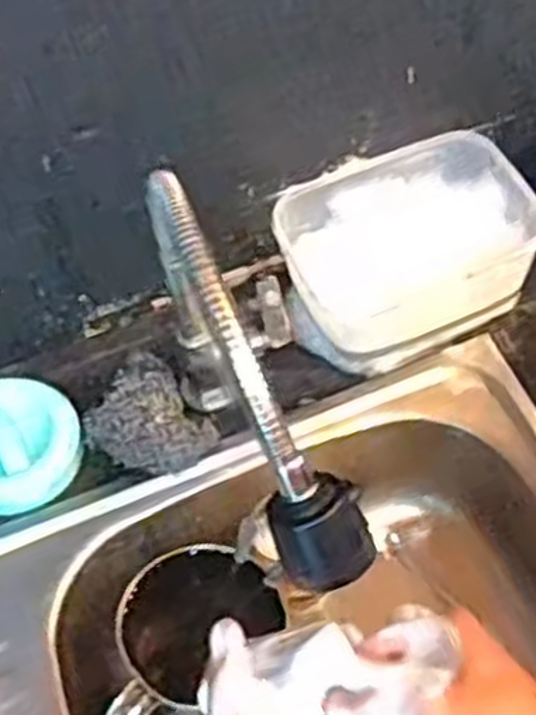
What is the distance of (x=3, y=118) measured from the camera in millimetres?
672

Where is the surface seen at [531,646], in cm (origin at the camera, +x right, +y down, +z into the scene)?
(21.4, 23.6, 76.7)

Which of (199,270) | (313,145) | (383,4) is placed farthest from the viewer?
(313,145)

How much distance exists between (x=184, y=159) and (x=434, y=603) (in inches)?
16.01

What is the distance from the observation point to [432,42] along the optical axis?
75.4cm

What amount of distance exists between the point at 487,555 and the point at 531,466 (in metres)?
0.11

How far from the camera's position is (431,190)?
85.0 cm

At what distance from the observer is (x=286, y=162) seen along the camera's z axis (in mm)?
783

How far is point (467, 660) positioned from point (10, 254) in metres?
0.46

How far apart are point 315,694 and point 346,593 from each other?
0.32 meters

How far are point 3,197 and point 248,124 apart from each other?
178mm

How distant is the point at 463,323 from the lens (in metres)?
0.82

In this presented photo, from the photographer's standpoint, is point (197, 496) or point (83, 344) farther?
point (83, 344)

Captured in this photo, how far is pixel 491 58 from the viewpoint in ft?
2.57

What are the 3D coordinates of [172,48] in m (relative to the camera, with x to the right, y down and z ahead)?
(-0.058, -0.197, 0.670)

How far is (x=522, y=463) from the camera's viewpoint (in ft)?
2.39

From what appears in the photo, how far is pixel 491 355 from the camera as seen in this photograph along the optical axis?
793 millimetres

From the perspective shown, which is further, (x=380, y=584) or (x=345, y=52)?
(x=380, y=584)

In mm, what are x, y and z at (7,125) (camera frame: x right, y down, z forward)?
(-163, -146, 678)

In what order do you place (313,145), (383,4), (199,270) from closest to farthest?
(199,270) < (383,4) < (313,145)

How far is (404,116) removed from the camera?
31.42 inches

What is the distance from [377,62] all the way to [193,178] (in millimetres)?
162

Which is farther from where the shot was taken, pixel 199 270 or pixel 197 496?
pixel 197 496
